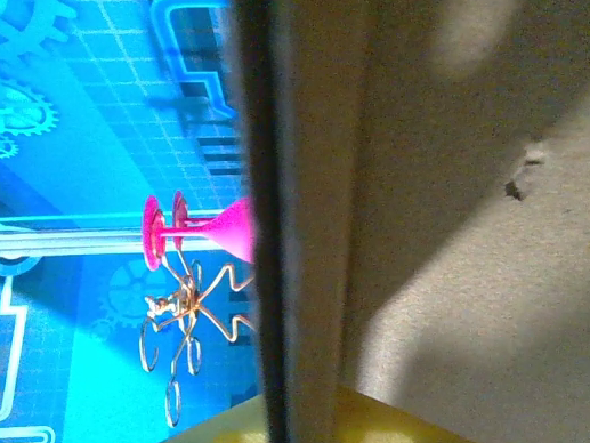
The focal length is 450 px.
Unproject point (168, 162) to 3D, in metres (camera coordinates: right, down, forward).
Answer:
(-0.189, -0.087, 0.675)

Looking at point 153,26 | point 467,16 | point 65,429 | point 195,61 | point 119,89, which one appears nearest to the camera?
point 467,16

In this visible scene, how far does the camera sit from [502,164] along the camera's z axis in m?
0.076

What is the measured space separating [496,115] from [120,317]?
90.1cm

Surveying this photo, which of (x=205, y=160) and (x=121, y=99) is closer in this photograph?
(x=121, y=99)

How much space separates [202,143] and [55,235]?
17.88 inches

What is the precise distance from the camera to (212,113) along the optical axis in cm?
56.7

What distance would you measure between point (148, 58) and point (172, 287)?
20.45 inches

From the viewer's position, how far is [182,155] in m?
0.658

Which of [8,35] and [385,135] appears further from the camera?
[8,35]

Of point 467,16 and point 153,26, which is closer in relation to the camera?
point 467,16

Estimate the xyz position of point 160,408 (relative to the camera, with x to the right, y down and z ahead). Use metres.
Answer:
(-0.246, 0.341, 0.805)

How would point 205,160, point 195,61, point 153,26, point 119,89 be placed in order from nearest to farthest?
point 153,26 < point 195,61 < point 119,89 < point 205,160

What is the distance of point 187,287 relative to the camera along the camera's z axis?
50.6 centimetres

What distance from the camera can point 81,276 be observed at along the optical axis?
89.2cm

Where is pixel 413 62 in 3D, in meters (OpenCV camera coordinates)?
(0.017, -0.023, 0.064)

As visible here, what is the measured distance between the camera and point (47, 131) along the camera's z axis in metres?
0.594

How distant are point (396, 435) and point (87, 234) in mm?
932

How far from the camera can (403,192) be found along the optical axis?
0.077 metres

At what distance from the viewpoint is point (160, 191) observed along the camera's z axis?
2.500 ft

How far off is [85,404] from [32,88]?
0.569 m

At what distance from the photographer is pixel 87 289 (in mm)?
884

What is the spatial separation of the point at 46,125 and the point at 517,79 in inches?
24.84
